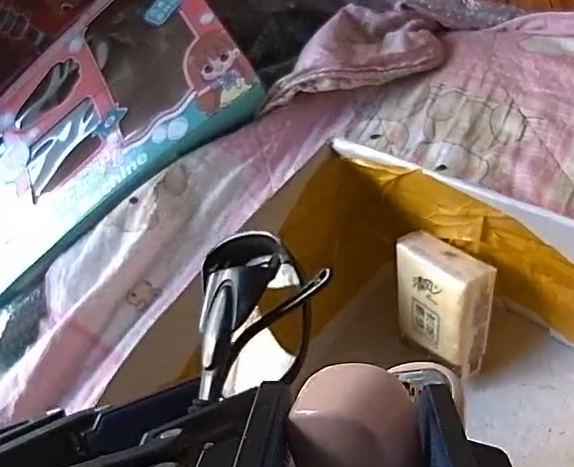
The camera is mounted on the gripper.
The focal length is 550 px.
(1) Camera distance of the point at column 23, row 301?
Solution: 574mm.
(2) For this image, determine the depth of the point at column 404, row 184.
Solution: 289mm.
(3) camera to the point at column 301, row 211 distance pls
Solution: 321mm.
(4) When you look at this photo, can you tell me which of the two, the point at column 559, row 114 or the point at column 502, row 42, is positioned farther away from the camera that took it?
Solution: The point at column 502, row 42.
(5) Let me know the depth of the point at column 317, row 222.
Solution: 330mm.
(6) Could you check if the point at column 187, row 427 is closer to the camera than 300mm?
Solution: Yes.
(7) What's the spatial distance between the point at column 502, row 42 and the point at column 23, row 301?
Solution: 579mm.
